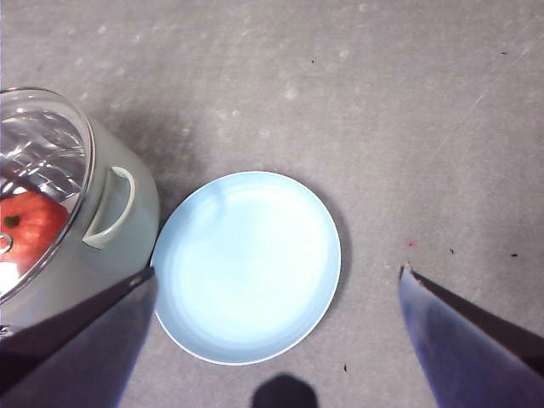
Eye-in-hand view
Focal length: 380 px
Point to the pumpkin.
(30, 226)

